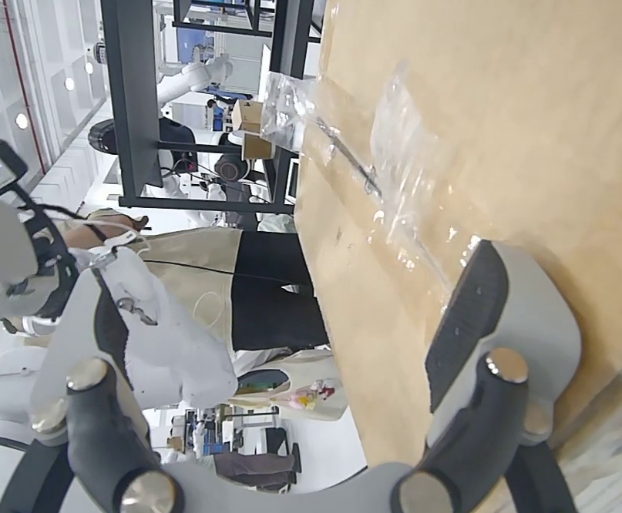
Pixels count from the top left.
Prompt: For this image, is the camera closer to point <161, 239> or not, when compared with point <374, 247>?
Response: No.

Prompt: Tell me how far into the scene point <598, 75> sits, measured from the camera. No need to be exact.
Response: Approximately 8 cm.

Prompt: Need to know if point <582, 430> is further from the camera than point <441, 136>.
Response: No.

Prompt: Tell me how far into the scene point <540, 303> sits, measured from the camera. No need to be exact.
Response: Approximately 8 cm.

